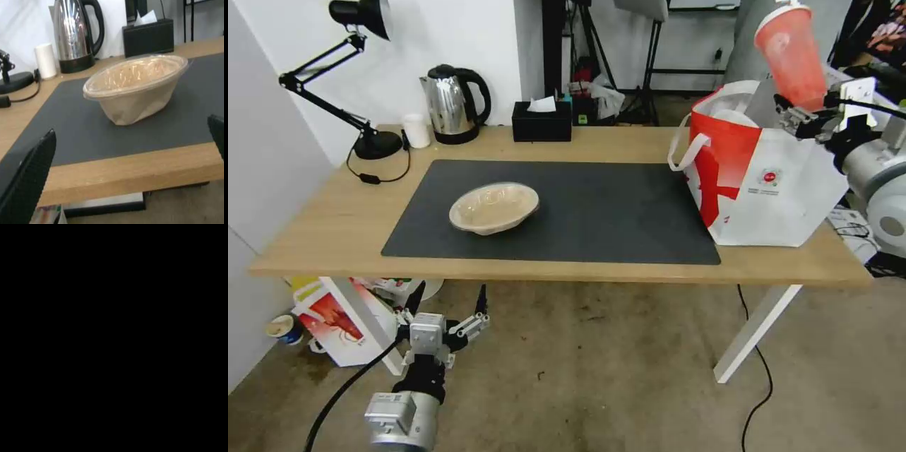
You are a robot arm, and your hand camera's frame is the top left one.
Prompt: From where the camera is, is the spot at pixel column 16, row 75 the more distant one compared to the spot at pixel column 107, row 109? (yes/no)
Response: yes

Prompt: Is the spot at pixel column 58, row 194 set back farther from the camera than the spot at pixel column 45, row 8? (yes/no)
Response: no

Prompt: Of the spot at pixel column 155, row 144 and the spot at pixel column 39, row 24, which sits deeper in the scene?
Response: the spot at pixel column 39, row 24

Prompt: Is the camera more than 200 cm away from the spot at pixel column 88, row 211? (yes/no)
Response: no

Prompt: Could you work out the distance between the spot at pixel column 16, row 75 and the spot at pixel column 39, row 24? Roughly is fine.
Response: 21 cm

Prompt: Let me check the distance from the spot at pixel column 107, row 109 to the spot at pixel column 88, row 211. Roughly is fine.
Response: 100 cm

